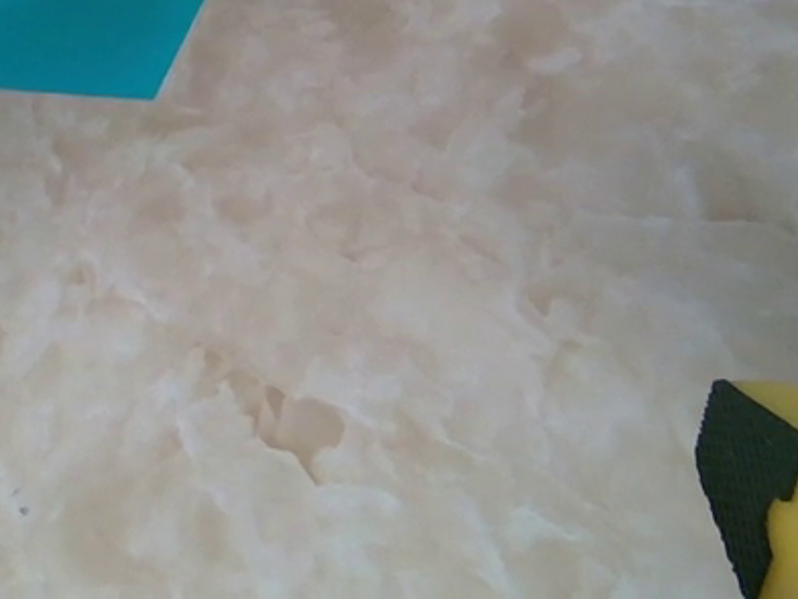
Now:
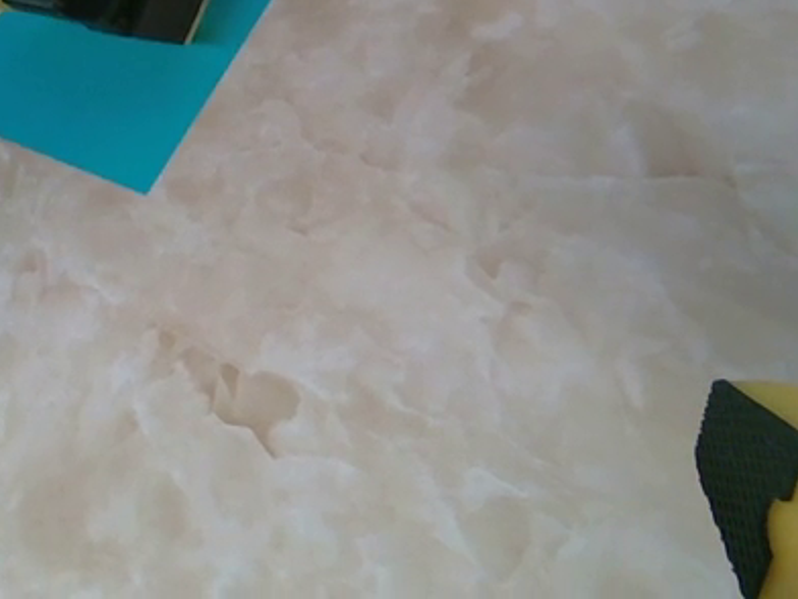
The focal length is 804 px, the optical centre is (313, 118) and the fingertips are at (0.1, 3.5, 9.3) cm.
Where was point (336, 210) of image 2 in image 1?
[386, 238]
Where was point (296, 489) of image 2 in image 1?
[338, 518]
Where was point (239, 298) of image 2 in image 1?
[286, 321]
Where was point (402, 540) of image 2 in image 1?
[445, 577]
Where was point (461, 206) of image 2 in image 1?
[512, 240]
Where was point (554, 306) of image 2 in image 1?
[606, 347]
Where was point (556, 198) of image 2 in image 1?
[610, 237]
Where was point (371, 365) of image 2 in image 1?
[418, 396]
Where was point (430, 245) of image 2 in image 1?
[480, 277]
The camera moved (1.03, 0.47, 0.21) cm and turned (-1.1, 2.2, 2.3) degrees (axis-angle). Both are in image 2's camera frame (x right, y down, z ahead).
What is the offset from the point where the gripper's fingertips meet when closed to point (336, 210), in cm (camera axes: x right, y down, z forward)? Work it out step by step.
Same point in image 1: (386, 238)
Lens distortion: small
Corrected for the turn = (386, 238) rotated by (1.1, -2.2, -2.3) degrees = (359, 220)
Shift in x = 359 - 336 = 23 px
Pixels from centre = 359 - 313 = 46 px
Depth = (focal length * move right - pixels from centre * move ahead) / shift = (804 * 1.03 - 46 * 0.21) / 23 = (828.12 - 9.66) / 23 = 818.46 / 23 = 35.6 cm
Right of the camera = (x - centre x) * depth / focal length = (336 - 313) * 35.6 / 804 = 1.0 cm
Down from the camera = (y - centre y) * depth / focal length = (210 - 118) * 35.6 / 804 = 4.1 cm
From the fingertips = (right, down, depth) - fingertips = (1.0, 4.1, 35.6) - (0.1, 3.5, 9.3) = (0.9, 0.6, 26.3) cm
Is that point where the fingertips would close? no
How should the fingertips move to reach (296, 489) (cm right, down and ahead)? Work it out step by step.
Same point in image 1: (338, 518)
Lens distortion: small
Corrected for the turn = (338, 518) rotated by (1.1, -2.2, -2.3) degrees = (323, 498)
Shift in x = 323 - 296 = 27 px
Pixels from centre = 323 - 313 = 10 px
Depth = (focal length * move right - pixels from centre * move ahead) / shift = (804 * 1.03 - 10 * 0.21) / 27 = (828.12 - 2.1) / 27 = 826.02 / 27 = 30.6 cm
Right of the camera = (x - centre x) * depth / focal length = (296 - 313) * 30.6 / 804 = -0.6 cm
Down from the camera = (y - centre y) * depth / focal length = (489 - 118) * 30.6 / 804 = 14.1 cm
From the fingertips = (right, down, depth) - fingertips = (-0.6, 14.1, 30.6) - (0.1, 3.5, 9.3) = (-0.7, 10.6, 21.3) cm
Is that point where the fingertips would close? no
